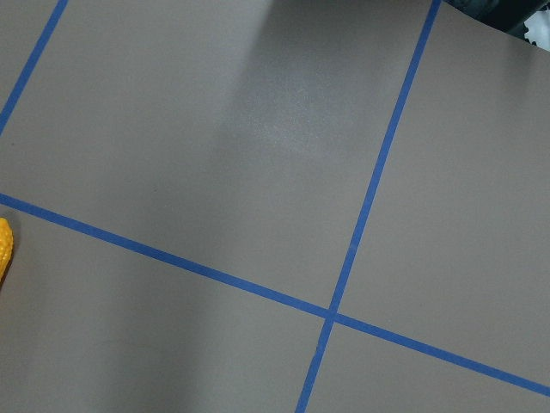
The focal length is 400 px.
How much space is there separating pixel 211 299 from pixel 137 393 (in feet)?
0.383

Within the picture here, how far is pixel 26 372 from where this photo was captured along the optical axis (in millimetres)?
390

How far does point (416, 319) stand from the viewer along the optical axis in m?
0.441

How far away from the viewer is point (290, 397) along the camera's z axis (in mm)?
416

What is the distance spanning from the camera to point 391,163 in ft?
1.512

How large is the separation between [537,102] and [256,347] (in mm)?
451

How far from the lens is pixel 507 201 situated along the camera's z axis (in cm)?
47.1

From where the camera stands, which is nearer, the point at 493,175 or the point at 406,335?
the point at 406,335

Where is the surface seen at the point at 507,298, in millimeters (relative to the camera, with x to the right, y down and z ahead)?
(268, 107, 456)

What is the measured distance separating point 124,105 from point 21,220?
6.29 inches

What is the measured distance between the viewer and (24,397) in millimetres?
387

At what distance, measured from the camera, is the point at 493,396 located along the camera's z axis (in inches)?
17.34

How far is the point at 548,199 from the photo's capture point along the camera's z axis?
47.8 cm

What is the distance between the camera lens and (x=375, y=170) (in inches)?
18.01

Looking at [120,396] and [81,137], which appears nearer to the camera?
[120,396]

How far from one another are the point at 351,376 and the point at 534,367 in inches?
8.51

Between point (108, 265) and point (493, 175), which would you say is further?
point (493, 175)

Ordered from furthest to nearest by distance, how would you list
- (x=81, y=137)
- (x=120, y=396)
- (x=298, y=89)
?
(x=298, y=89) > (x=81, y=137) > (x=120, y=396)

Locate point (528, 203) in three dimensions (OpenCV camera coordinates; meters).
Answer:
(0.304, -0.002, 0.474)

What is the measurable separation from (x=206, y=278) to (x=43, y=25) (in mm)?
332

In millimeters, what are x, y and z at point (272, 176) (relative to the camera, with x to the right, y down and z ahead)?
(-3, -32, 443)

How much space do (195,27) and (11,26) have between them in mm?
199

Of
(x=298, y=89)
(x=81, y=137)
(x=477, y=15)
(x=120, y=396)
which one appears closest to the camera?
(x=120, y=396)
